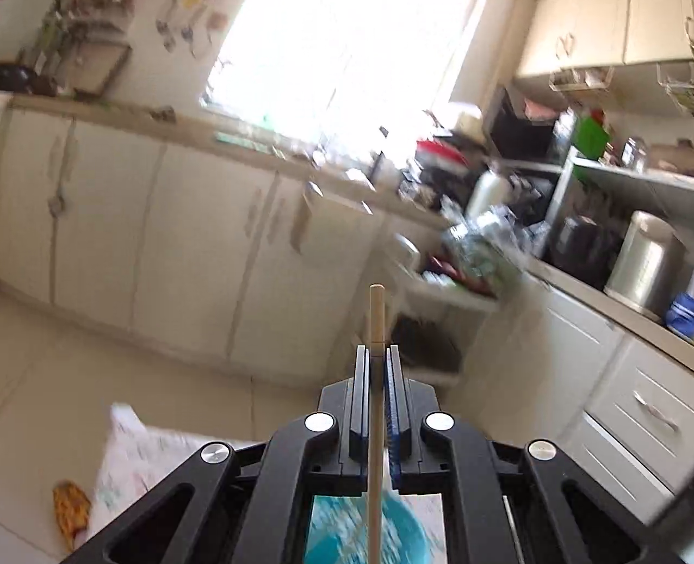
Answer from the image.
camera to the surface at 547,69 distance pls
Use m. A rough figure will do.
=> Approx. 1.12 metres
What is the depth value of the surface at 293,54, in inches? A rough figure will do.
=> Approx. 51 inches
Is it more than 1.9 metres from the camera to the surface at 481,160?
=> No
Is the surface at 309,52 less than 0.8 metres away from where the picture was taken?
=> No
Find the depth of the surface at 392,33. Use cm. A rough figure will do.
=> Approx. 134 centimetres
